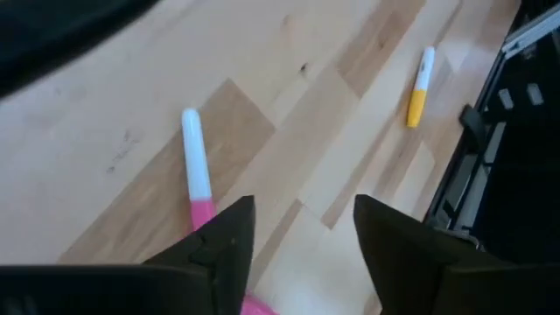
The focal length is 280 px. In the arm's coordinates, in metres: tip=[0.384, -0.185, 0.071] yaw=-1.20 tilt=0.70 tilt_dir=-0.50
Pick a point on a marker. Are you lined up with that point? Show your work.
Marker: pixel (424, 73)
Spot straight below the gripper: (229, 199)
Gap right in the picture ≈ 0.193 m
Gap up in the picture ≈ 0.116 m
Picture right, in the arm's axes = (cos(yaw), sin(yaw)) = (cos(-1.20), sin(-1.20)) = (0.362, -0.932)
Picture up, in the arm's axes = (-sin(yaw), cos(yaw)) = (0.932, 0.362)
Move = gap right × picture right + gap up × picture up = 0.193 × (0.362, -0.932) + 0.116 × (0.932, 0.362) = (0.178, -0.138) m
Target = tip + move = (0.384, -0.185) + (0.178, -0.138) = (0.562, -0.323) m
Distance to move = √(0.178² + (-0.138)²) = 0.225 m
Lined up (within 0.02 m)? 0.225 ≥ 0.02, so no
